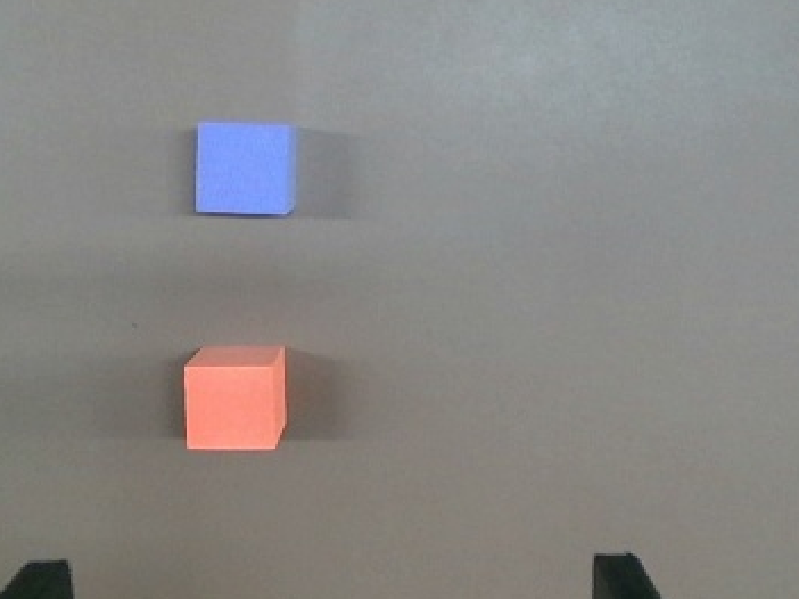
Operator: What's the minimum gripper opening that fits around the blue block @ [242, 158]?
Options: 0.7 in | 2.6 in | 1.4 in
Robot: 2.6 in
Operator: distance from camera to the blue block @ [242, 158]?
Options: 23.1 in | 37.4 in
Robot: 23.1 in
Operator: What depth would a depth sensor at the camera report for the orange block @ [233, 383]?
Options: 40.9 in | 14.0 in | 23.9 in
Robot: 23.9 in
